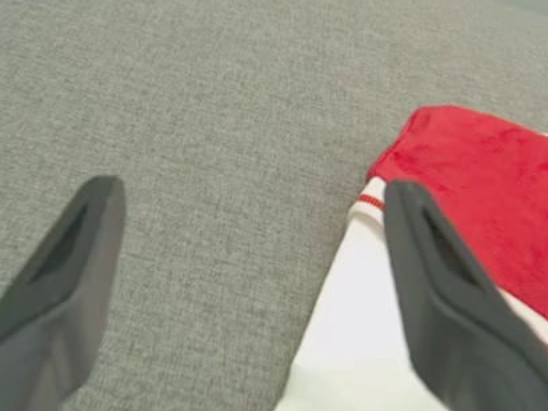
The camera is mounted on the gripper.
(1) Tell me the distance from the viewpoint to point <540, 28>. [metres] A rough figure will do. Reply in plain English.
Solution: I'd say 0.41 meters.
(2) I'd like the distance from the camera to point <175, 211>. [metres] A rough figure will do. Reply in plain English.
Solution: 0.22 meters or so.
(3) From where this photo was taken, how far away is point <259, 103> in metres? A rough figure will do. Reply in plain English.
Solution: 0.27 meters.
